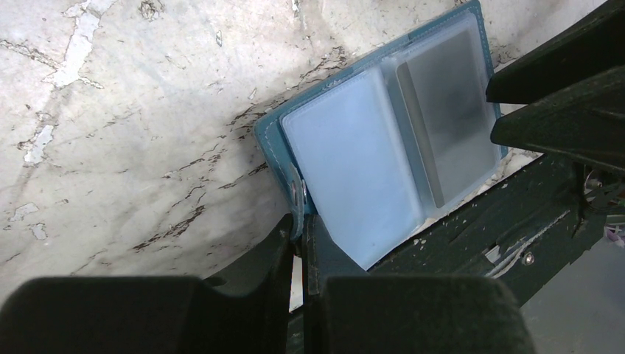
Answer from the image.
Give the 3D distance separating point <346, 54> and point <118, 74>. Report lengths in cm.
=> 9.7 centimeters or so.
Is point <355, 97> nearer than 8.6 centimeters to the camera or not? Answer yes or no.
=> no
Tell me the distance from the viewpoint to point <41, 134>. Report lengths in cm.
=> 10.4 centimeters, roughly.
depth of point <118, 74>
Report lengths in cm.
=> It's about 11.1 centimeters away.
